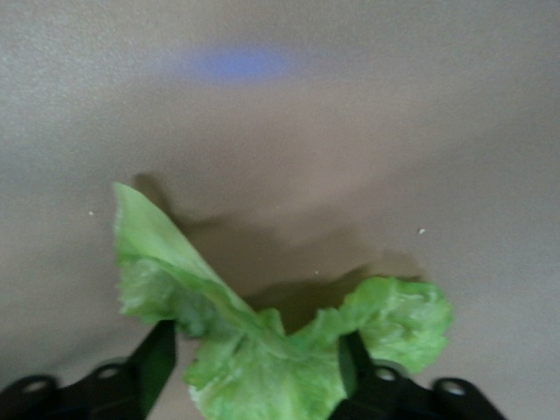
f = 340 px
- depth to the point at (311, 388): 14.4 cm
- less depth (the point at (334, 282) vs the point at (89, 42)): the point at (89, 42)
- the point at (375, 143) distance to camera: 12.1 cm
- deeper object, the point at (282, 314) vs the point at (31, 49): the point at (282, 314)
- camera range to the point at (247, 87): 11.1 cm
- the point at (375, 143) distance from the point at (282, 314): 8.6 cm
